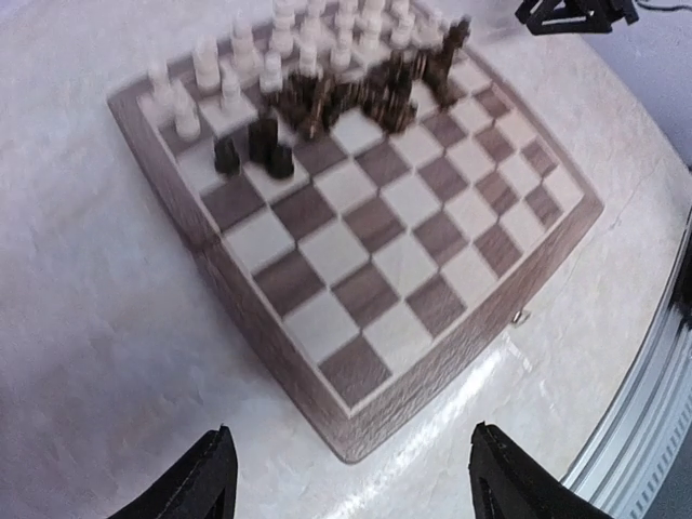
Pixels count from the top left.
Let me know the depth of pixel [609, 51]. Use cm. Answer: roughly 43.9 centimeters
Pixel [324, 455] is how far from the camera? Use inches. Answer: roughly 8.1 inches
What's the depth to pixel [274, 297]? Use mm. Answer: roughly 201 millimeters
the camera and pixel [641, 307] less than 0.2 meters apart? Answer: no
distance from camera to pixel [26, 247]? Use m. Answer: roughly 0.199 meters
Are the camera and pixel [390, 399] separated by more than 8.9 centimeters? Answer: yes
